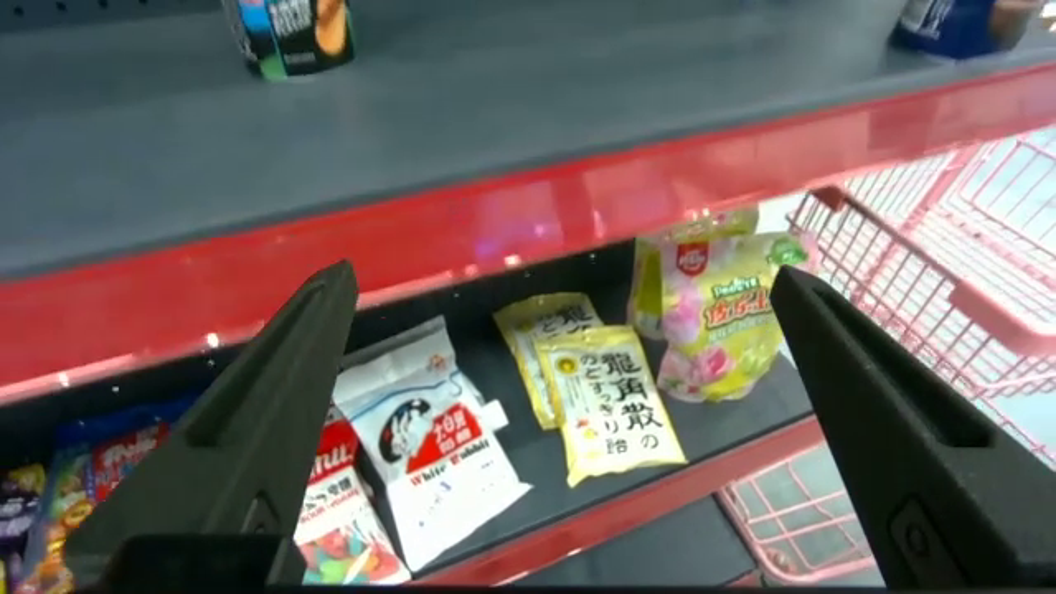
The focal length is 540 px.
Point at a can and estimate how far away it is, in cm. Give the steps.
Position in the image: (294, 38)
Endpoints: (236, 40), (353, 40)
Span in pixels = 353 - 236 = 117 px
Real span ≈ 6.5 cm
Distance = focal length * real span / span in pixels = 540 * 6.5 / 117 = 30.0 cm
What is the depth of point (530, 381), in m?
0.645
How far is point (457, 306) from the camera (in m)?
0.696
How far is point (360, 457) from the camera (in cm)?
55.9
